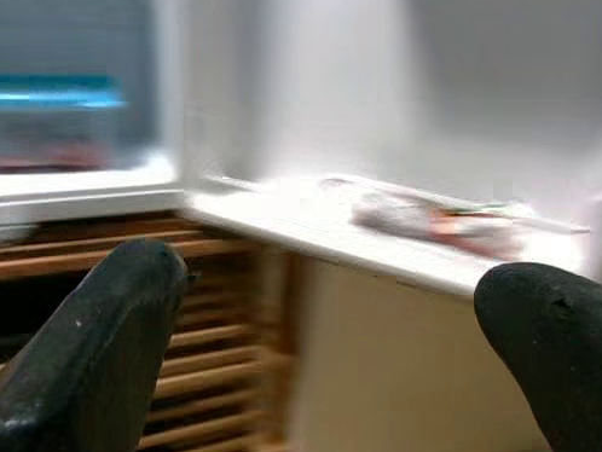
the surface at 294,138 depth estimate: 0.425 m
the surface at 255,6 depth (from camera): 0.398 m
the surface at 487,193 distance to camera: 0.372 m
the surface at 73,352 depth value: 0.061 m
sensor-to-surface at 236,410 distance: 0.776 m
